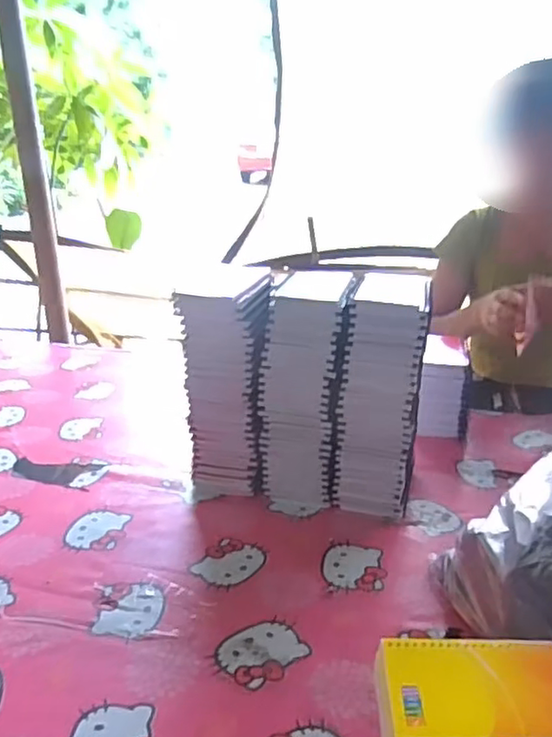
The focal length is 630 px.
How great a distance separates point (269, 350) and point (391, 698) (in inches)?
17.17

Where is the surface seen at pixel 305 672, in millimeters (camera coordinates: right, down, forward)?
(28, 285, 585)

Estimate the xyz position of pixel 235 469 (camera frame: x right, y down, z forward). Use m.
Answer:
(-0.055, 0.137, 0.854)

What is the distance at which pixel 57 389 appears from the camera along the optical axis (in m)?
1.205

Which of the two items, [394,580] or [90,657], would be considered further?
[394,580]

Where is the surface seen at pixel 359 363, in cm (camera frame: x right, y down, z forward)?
(10.0, -0.6, 75.5)

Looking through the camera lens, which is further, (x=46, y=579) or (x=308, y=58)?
(x=308, y=58)

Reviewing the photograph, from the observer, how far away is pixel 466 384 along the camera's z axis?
97.3 cm

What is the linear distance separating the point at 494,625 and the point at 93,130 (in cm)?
208.0

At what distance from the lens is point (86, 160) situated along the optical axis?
2583 mm

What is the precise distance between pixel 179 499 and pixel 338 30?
4.691ft

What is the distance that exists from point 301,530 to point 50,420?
0.520 metres

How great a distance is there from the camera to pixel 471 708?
415mm

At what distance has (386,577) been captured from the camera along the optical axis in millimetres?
707

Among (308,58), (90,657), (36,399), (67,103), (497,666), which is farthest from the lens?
(67,103)

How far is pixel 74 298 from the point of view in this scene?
2223 millimetres

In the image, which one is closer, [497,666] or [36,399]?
[497,666]

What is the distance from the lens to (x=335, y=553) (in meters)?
0.744

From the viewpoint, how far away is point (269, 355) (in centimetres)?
77.3

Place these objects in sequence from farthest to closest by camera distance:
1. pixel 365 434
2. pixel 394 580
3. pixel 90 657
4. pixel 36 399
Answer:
pixel 36 399
pixel 365 434
pixel 394 580
pixel 90 657

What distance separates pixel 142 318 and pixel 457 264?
46.61 inches

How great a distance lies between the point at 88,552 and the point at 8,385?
57.0 centimetres

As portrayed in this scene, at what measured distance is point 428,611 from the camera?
25.88 inches
